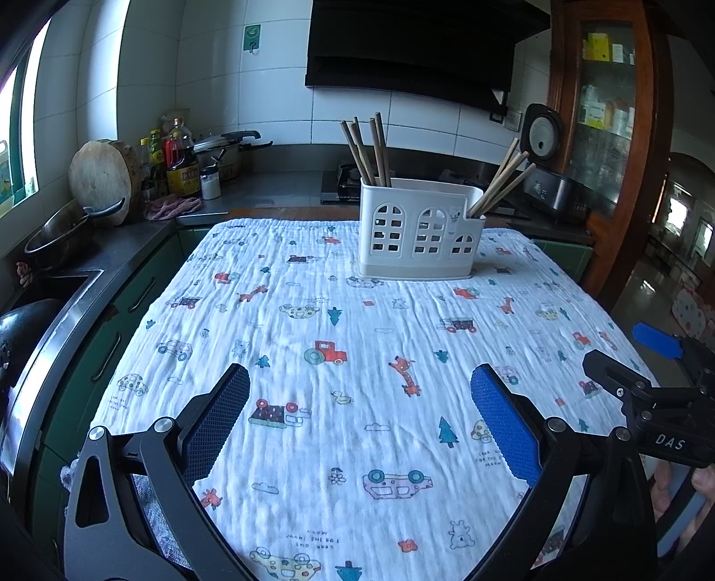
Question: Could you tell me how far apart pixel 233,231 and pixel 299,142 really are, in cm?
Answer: 72.8 centimetres

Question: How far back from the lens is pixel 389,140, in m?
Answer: 1.090 metres

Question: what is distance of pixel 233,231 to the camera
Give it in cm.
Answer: 53.7 centimetres

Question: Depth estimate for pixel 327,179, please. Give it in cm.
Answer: 96.6 centimetres

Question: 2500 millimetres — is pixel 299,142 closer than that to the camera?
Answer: yep

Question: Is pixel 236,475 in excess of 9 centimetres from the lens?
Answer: yep

